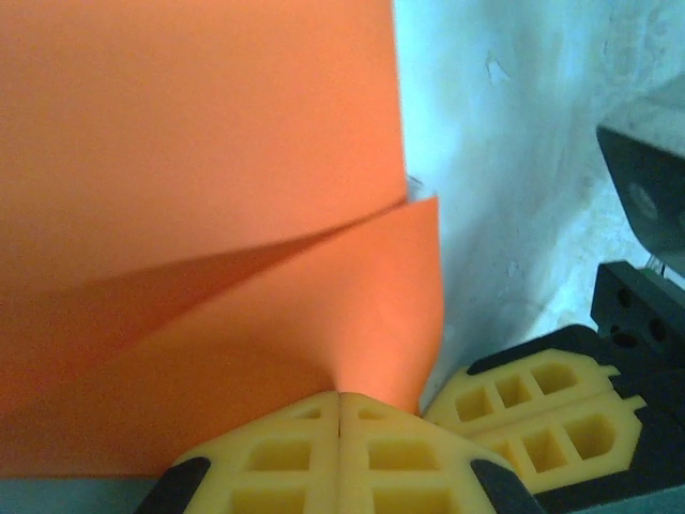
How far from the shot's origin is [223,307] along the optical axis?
6.9 cm

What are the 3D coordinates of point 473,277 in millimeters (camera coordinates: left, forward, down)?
(-45, 137, 6)

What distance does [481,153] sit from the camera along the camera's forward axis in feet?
0.41

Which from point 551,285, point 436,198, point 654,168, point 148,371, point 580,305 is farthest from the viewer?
point 580,305

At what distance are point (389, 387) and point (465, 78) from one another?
83 mm

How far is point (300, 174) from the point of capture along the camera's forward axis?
0.08 meters

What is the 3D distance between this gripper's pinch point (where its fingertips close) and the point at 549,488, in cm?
5.1

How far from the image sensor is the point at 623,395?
0.337ft

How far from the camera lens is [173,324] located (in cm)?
6.3

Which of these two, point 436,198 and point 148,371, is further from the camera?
point 436,198

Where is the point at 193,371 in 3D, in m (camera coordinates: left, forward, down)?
(0.023, 0.067, 0.018)

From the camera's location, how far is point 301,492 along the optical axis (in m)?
0.06

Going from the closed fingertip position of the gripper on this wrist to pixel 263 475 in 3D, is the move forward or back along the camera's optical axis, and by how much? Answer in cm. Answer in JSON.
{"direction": "back", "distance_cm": 3.4}

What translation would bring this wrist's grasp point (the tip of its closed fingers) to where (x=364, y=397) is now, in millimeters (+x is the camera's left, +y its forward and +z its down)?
(-5, -7, -6)

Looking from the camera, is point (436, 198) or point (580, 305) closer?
point (436, 198)

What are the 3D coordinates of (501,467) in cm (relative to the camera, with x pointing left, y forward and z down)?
(-2.5, 6.2, 3.1)

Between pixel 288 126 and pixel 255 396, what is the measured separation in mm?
49

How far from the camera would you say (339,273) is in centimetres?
8.7

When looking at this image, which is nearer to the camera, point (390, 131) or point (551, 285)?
point (390, 131)

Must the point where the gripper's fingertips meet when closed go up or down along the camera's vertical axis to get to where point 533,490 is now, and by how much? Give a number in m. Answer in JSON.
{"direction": "down", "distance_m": 0.018}

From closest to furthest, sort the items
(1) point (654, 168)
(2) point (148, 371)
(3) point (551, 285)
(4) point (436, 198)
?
(2) point (148, 371)
(1) point (654, 168)
(4) point (436, 198)
(3) point (551, 285)

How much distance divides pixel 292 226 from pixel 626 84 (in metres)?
0.25

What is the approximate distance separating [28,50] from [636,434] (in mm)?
129

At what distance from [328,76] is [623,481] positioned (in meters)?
0.10

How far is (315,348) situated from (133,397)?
0.04 m

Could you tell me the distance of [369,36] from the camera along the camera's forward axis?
0.271ft

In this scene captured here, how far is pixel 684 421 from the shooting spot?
92 millimetres
